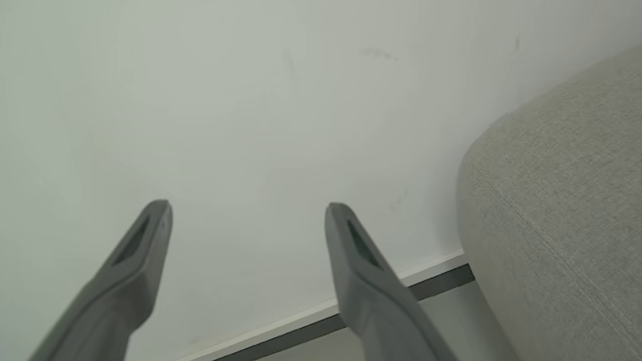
How far into the scene is point 354,53, counting from the camera?
(A) 1252mm
(B) 816mm
(C) 1922mm
(D) 532mm
D

Estimate how far from the lens point 25,128 is.
(A) 831mm
(B) 532mm
(C) 1300mm
B

Report the depth value at point 317,91.
(A) 839mm
(B) 550mm
(C) 1279mm
B

Compute the norm of the vector from point 252,293 to point 25,128.
(A) 2275mm
(B) 477mm
(C) 1042mm
B

Which is nearer in depth, point 175,48 or point 618,172?
(A) point 175,48
(B) point 618,172
B

Point 252,293 and point 195,28: which is further from the camera?
(A) point 195,28
(B) point 252,293
B

From point 618,172, how far is point 195,28?
(A) 467mm
(B) 120mm
(C) 188mm
(D) 297mm
A

